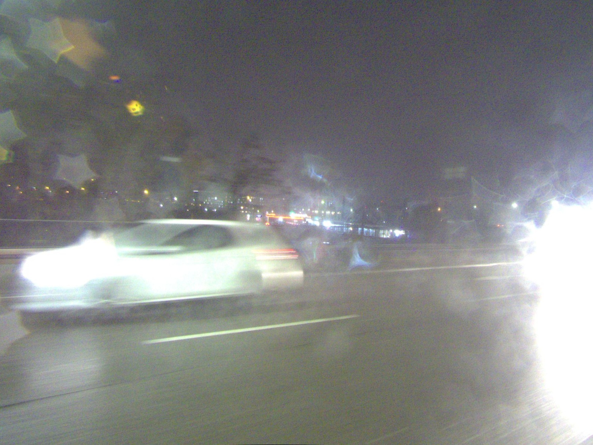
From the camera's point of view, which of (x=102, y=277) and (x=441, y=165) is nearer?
(x=102, y=277)

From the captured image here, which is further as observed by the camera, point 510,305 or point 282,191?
point 282,191

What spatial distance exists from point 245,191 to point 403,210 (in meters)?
19.6

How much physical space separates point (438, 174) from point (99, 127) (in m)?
12.8

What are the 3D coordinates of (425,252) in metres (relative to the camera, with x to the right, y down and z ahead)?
(4.79, 1.09, 13.84)

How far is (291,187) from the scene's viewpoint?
1870cm

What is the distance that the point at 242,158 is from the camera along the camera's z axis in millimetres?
18438

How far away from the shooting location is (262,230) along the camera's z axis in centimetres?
660

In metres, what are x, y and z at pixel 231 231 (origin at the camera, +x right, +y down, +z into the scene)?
(-1.14, 0.15, 6.24)

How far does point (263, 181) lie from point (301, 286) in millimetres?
9492

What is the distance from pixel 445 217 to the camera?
14248 mm

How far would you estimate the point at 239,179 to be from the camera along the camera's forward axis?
17.5m

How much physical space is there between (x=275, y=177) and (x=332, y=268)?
288 inches

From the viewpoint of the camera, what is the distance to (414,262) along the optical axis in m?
12.5

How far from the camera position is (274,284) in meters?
6.46

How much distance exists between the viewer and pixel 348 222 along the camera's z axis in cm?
1516

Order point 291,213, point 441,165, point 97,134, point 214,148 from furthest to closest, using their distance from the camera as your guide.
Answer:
point 291,213 > point 214,148 > point 441,165 > point 97,134

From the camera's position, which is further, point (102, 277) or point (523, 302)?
point (523, 302)

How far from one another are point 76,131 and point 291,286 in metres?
10.9

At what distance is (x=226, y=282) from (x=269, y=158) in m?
13.2

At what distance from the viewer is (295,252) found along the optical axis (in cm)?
677

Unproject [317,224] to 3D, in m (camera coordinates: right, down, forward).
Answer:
(0.81, 0.09, 14.40)

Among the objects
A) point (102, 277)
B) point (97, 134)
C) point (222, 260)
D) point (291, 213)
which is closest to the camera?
point (102, 277)
